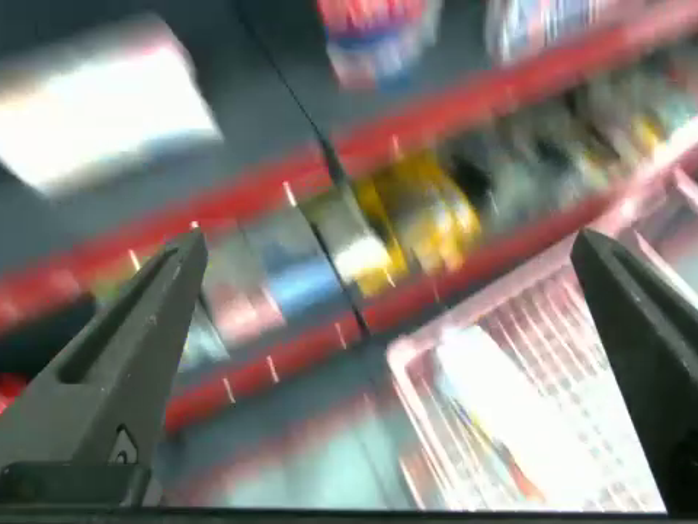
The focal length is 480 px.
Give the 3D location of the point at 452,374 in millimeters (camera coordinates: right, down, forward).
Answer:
(131, 142, 604)

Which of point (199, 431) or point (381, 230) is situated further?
point (199, 431)

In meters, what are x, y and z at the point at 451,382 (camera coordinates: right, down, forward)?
(0.129, 0.152, 0.605)

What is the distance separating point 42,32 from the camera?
24.28 inches

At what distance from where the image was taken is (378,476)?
1228 millimetres

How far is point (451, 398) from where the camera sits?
60.7cm

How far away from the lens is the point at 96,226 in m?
0.490

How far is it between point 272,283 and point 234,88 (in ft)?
1.238

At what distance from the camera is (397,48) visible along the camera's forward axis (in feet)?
1.790

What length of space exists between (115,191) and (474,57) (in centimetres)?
43.4

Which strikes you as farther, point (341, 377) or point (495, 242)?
point (341, 377)

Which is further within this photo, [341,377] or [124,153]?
[341,377]

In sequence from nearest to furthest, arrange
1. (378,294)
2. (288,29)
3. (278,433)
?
1. (288,29)
2. (378,294)
3. (278,433)

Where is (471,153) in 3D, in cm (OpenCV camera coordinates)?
(23.5, -20.8, 91.9)

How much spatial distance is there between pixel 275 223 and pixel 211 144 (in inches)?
15.88

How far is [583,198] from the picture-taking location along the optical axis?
94.4 cm

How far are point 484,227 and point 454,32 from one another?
1.313ft

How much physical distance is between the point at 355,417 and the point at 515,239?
0.624m

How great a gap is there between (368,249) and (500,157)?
329mm

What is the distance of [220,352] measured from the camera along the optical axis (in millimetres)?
856

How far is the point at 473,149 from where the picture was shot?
0.922 m

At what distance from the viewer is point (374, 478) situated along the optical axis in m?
1.227

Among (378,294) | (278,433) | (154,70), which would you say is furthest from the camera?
(278,433)
